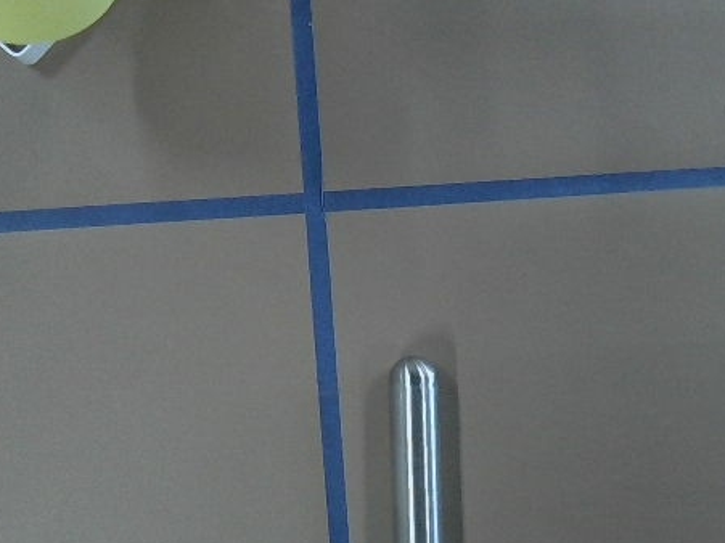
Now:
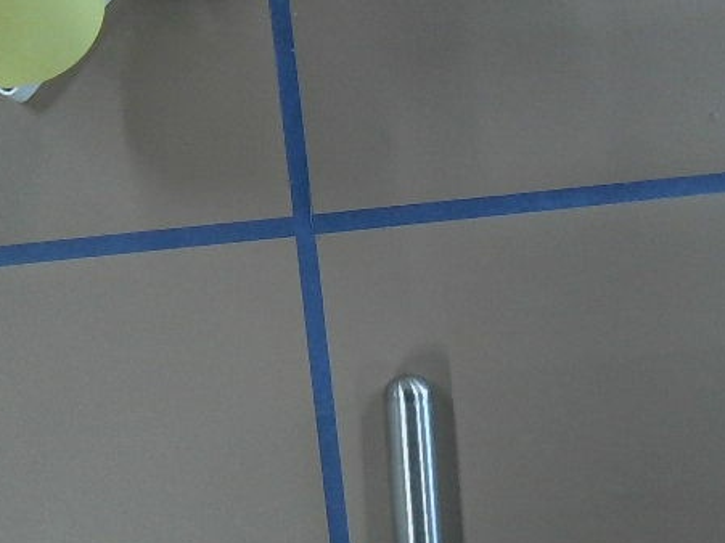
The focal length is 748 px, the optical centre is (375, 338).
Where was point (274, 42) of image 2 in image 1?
[290, 15]
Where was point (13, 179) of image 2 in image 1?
[17, 142]
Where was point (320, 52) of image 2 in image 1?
[337, 27]
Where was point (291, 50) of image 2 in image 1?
[308, 24]
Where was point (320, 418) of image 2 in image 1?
[323, 398]
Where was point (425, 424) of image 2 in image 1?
[429, 408]
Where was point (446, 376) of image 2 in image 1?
[452, 360]
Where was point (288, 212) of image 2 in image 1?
[299, 189]
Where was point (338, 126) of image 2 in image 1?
[352, 102]
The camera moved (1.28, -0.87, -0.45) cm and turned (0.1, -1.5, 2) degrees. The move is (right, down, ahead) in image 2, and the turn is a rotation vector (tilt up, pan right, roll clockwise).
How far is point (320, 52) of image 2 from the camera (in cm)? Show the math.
In image 1: (337, 27)
Lens distortion: small
With the camera's turn undone = (337, 27) rotated by (-0.1, 1.5, -2) degrees = (346, 30)
Parallax in x = 346 - 320 = 26 px
Pixels from centre = 346 - 375 = -29 px
Depth = (focal length × move right - pixels from centre × move ahead) / parallax = (748 × 1.28 - (-29) × (-0.45)) / 26 = (957.44 - 13.05) / 26 = 944.39 / 26 = 36.3 cm
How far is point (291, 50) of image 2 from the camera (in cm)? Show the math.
In image 1: (308, 24)
Lens distortion: small
With the camera's turn undone = (308, 24) rotated by (-0.1, 1.5, -2) degrees = (317, 28)
Parallax in x = 317 - 291 = 26 px
Pixels from centre = 317 - 375 = -58 px
Depth = (focal length × move right - pixels from centre × move ahead) / parallax = (748 × 1.28 - (-58) × (-0.45)) / 26 = (957.44 - 26.1) / 26 = 931.34 / 26 = 35.8 cm
